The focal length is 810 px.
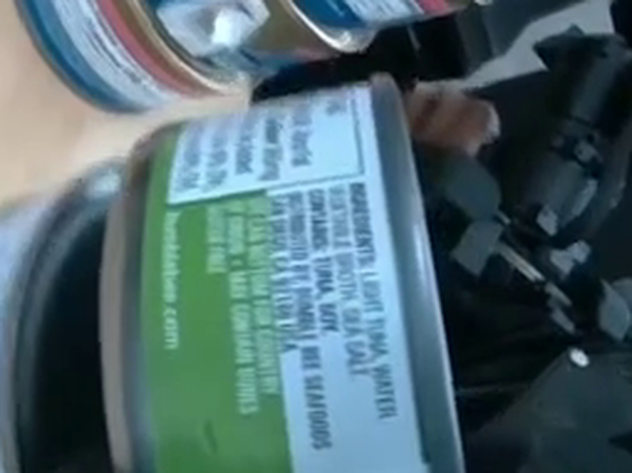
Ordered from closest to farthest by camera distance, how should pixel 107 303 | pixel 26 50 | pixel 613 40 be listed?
1. pixel 107 303
2. pixel 26 50
3. pixel 613 40

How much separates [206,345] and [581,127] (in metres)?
0.386

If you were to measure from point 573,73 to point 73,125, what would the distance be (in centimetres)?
27.8

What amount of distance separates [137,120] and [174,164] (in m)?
0.199

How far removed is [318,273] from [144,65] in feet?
0.580

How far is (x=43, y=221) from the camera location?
11.6 centimetres

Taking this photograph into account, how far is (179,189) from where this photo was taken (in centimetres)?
9.2

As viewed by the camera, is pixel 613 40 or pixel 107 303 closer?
pixel 107 303

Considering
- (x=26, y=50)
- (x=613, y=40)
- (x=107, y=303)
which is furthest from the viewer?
(x=613, y=40)

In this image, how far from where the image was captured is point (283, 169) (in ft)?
0.303

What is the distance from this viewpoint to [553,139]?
17.18 inches

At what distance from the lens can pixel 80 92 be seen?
10.28 inches

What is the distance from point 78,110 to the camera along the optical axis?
0.263 meters

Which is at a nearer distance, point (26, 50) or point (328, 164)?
point (328, 164)

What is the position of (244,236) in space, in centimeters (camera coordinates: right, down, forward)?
(-0.8, 0.0, 8.7)

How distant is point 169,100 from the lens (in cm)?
26.3

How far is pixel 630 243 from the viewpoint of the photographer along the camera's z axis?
172.3 cm

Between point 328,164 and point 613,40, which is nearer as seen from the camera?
point 328,164

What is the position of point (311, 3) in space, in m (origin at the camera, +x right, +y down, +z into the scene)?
(-0.002, -0.060, 0.217)

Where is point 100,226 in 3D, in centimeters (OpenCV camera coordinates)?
(-3.1, -0.1, 11.6)

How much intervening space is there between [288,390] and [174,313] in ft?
0.049

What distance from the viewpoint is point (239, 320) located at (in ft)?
0.272

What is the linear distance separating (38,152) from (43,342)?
0.506 feet
